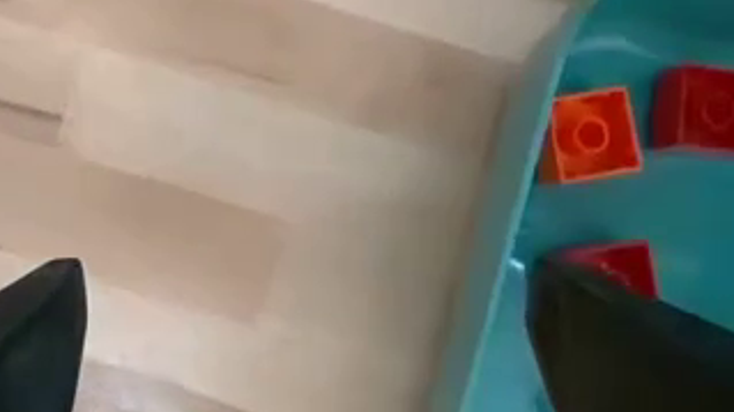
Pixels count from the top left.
By my estimate, the point at (242, 309) is 29.3 centimetres from the camera.
Seen from the camera, the point at (274, 337) lies at a depth of 29.5 centimetres.
In the real scene, the point at (274, 337) and the point at (666, 44) are separated by 19.4 centimetres, point to point.
